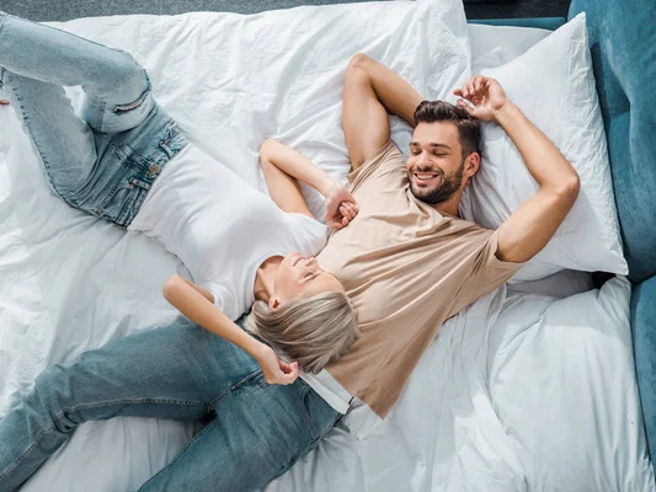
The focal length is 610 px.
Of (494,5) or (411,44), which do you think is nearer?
(411,44)

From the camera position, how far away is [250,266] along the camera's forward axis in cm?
170

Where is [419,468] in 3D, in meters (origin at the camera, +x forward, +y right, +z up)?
(1.57, 0.23, -0.57)

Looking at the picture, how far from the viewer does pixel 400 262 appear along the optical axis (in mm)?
1696

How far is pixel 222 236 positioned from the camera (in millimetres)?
1704

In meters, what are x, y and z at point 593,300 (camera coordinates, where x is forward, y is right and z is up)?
(1.69, 0.73, -0.15)

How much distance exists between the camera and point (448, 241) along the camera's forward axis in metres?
1.74

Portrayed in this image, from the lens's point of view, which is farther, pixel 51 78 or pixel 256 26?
pixel 256 26

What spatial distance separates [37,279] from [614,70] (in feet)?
5.55

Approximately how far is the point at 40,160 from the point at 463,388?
4.30 feet

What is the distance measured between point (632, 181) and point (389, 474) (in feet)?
3.22

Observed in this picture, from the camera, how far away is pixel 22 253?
173 cm

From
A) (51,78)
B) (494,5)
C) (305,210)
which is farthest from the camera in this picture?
(494,5)

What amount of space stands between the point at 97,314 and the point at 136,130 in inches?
20.8

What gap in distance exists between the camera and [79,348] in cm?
167

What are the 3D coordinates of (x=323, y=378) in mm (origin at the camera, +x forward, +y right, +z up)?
(1579, -13, -340)

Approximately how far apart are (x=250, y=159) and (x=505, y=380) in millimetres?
1004

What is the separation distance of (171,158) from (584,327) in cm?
123

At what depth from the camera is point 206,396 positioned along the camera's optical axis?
63.7 inches

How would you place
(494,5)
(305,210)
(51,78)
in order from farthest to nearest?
(494,5), (305,210), (51,78)

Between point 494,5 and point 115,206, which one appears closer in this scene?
point 115,206

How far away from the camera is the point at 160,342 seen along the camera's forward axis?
1609 millimetres

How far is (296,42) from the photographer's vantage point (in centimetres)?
206
